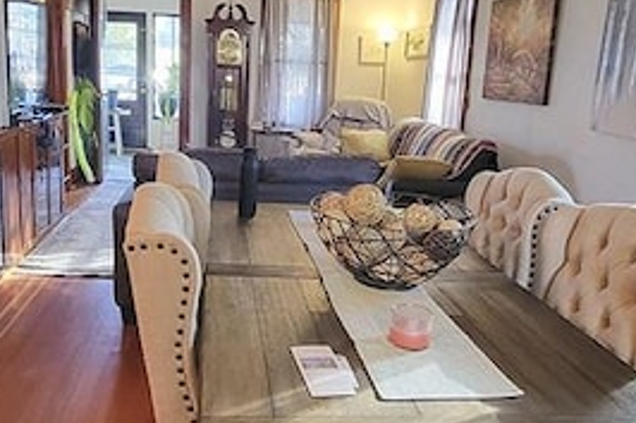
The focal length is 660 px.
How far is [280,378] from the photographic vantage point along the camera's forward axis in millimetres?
1328

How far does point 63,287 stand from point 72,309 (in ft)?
1.17

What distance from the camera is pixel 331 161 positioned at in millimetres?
3795

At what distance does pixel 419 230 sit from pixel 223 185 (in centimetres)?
214

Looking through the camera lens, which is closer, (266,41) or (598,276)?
(598,276)

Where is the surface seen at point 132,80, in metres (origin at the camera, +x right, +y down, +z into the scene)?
(-2.74, -1.93, 9.48)

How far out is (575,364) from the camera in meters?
1.50

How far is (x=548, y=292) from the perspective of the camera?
2071mm

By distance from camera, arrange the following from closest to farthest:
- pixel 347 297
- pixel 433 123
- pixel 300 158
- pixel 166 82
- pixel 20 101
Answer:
pixel 347 297, pixel 300 158, pixel 20 101, pixel 433 123, pixel 166 82

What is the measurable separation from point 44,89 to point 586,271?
4.82 meters

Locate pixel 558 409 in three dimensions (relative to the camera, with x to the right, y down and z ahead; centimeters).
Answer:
(46, 38, 128)

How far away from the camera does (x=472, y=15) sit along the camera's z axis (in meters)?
5.60

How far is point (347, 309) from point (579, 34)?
9.85 feet

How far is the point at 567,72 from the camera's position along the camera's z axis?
13.5 ft

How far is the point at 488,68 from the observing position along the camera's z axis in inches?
205

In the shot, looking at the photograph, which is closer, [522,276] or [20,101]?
[522,276]

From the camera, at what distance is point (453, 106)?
6.00 meters

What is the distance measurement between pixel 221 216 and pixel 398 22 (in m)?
5.54

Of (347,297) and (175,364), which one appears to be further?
(347,297)

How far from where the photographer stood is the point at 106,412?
2.50 metres

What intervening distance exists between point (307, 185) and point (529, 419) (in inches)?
102

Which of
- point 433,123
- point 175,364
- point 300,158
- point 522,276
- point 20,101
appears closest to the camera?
point 175,364

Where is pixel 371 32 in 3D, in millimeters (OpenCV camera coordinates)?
(600, -2070, 7606)
